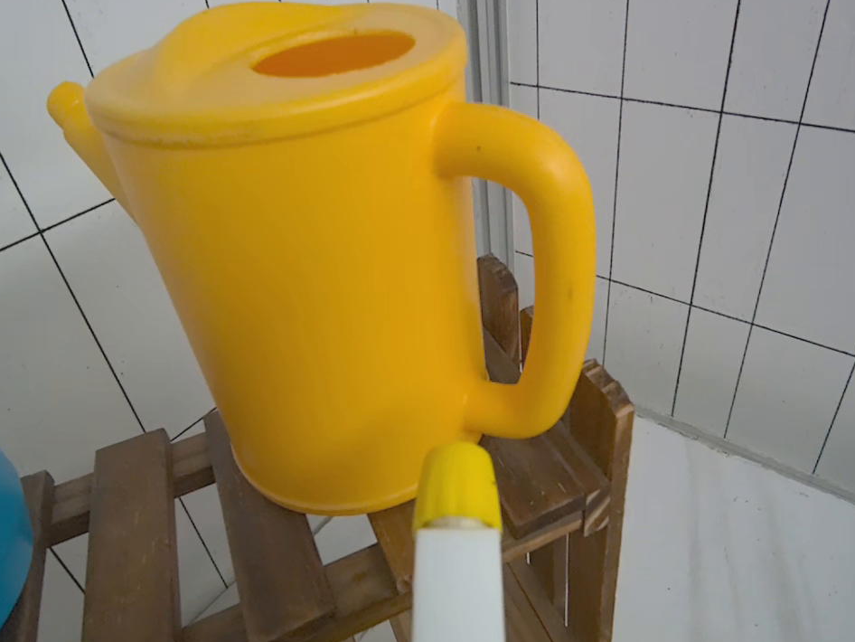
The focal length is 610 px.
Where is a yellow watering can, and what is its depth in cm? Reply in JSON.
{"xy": [287, 141], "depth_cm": 11.6}
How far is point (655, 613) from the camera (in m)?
0.423
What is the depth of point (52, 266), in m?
0.328
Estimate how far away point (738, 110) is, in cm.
43.4
